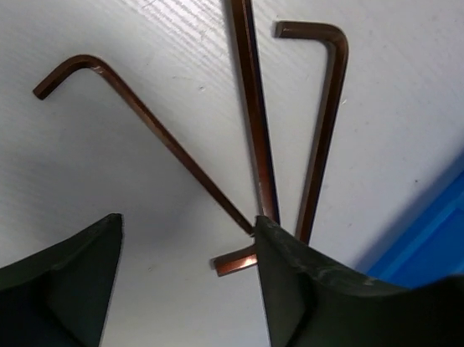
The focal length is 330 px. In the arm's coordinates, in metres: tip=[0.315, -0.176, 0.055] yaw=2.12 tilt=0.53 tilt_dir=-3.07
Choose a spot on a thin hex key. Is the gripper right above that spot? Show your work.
Thin hex key: pixel (81, 61)
Where the gripper would land: (170, 185)
Gap right in the picture ≈ -0.040 m
Gap up in the picture ≈ 0.068 m
Picture right, in the arm's axes = (cos(yaw), sin(yaw)) = (cos(2.12), sin(2.12)) = (-0.522, 0.853)
Picture up, in the arm's axes = (-sin(yaw), cos(yaw)) = (-0.853, -0.522)
Move = gap right × picture right + gap up × picture up = -0.040 × (-0.522, 0.853) + 0.068 × (-0.853, -0.522) = (-0.037, -0.070) m
Goal = tip + move = (0.315, -0.176) + (-0.037, -0.070) = (0.278, -0.246) m
Length of the move = √((-0.037)² + (-0.070)²) = 0.079 m
Lined up (within 0.02 m)? 0.079 ≥ 0.02, so no
